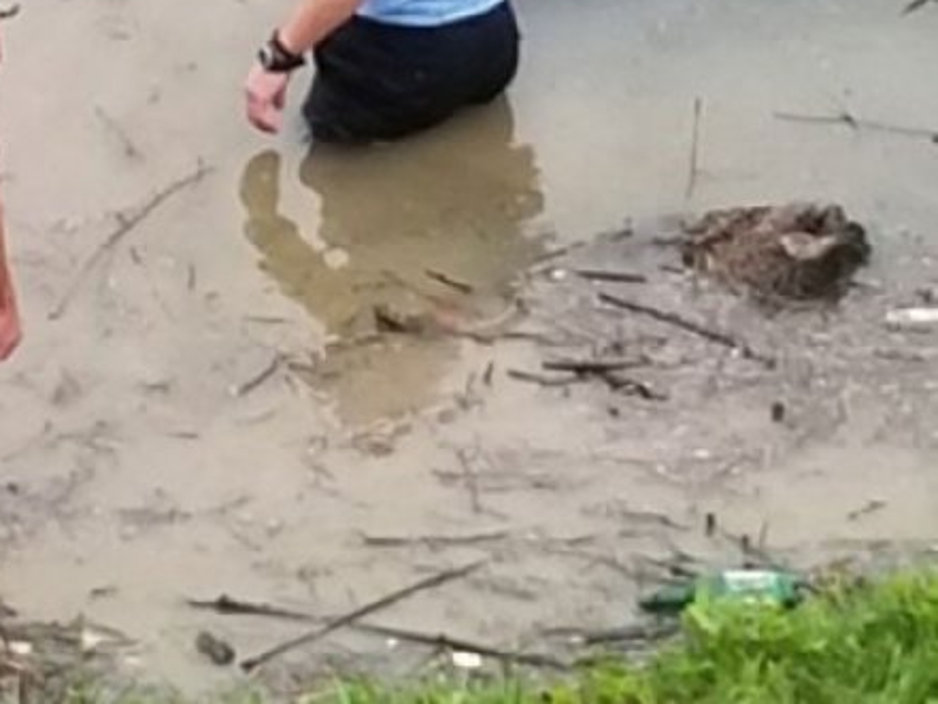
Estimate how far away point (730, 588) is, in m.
12.141
